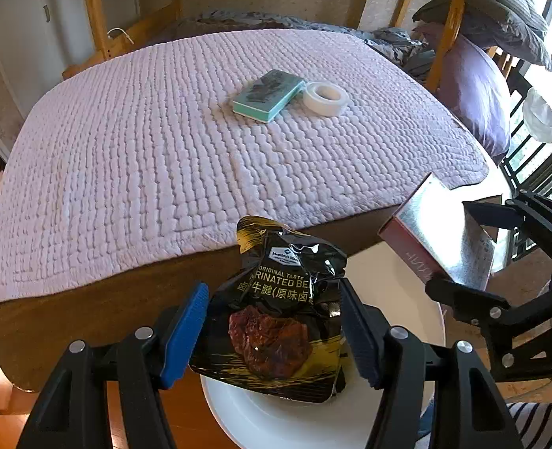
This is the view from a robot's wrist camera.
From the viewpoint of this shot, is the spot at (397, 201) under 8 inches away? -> Yes
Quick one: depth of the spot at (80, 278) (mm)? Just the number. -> 118
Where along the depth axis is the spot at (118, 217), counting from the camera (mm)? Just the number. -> 136
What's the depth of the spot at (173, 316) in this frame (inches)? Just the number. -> 3.1
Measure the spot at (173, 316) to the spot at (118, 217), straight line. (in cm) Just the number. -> 9.6
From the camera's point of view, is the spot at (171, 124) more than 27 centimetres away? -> No
